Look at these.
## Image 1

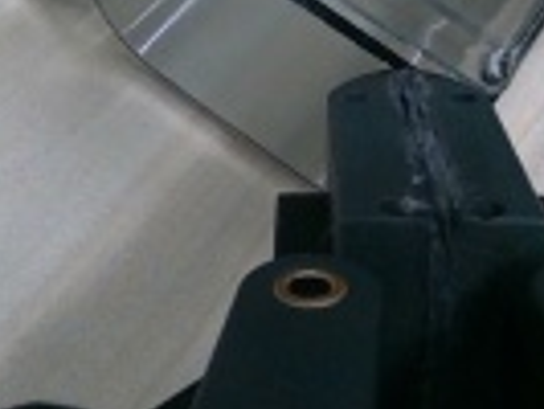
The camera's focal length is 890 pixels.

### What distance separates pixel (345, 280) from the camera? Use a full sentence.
In camera coordinates, pixel (345, 280) has a depth of 7.4 cm.

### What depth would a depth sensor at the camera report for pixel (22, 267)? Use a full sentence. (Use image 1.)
The z-distance from the camera to pixel (22, 267) is 13.8 cm.

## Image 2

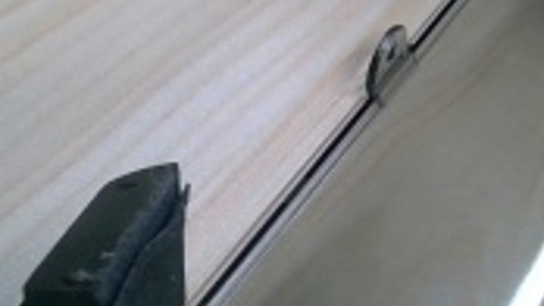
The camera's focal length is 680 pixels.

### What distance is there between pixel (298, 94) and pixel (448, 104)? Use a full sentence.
Pixel (298, 94) and pixel (448, 104) sit about 4.1 cm from each other.

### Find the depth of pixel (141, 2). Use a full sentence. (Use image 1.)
The camera sees pixel (141, 2) at a depth of 14.1 cm.

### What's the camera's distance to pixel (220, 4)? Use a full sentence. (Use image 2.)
Pixel (220, 4) is at a depth of 18.1 cm.

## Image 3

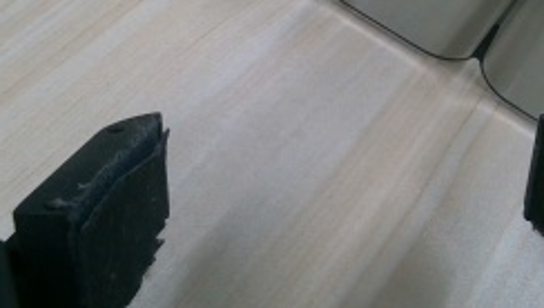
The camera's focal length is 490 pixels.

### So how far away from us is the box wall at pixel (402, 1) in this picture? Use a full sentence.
The camera is separated from the box wall at pixel (402, 1) by 13.9 cm.

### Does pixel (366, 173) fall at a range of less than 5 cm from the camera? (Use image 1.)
no

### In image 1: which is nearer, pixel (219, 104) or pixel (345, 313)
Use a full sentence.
Of pixel (219, 104) and pixel (345, 313), the camera is closer to pixel (345, 313).

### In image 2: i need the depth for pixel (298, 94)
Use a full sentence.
The distance between the camera and pixel (298, 94) comes out to 17.1 cm.

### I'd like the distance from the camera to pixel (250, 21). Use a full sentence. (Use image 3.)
From the look of it, pixel (250, 21) is 15.4 cm from the camera.

